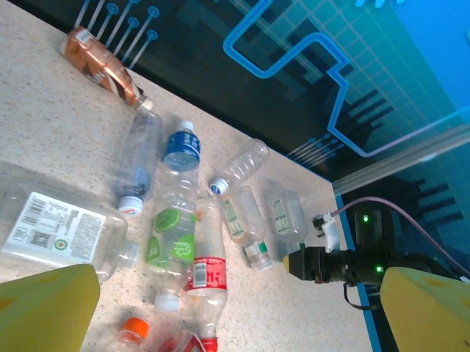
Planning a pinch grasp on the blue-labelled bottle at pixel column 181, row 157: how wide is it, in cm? 5.9 cm
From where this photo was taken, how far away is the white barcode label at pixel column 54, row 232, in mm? 311 mm
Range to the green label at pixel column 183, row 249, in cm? 40.6 cm
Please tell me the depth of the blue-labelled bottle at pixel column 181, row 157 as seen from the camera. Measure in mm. 489 mm
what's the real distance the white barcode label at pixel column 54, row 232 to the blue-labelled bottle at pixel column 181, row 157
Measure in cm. 22.8 cm
